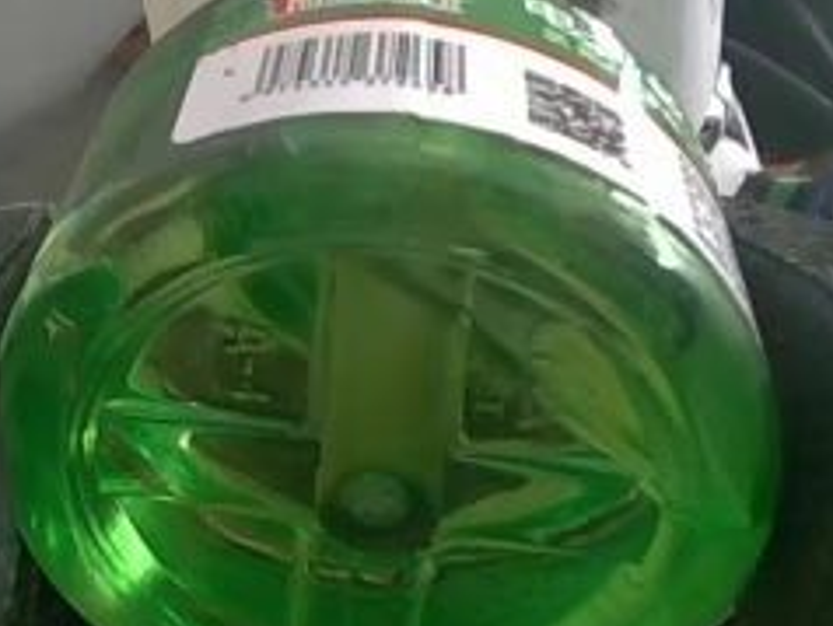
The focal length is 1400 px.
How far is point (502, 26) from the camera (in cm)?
8.5
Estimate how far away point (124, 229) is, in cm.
7.4
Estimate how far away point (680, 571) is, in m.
0.078
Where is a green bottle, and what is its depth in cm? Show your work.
Location: (386, 396)
Edges: (5, 347), (757, 347)
Apparent size = 757 - 5 = 752 px
Physical size: about 4.0 cm
Depth = focal length * physical size / apparent size = 1400 * 4.0 / 752 = 7.4 cm
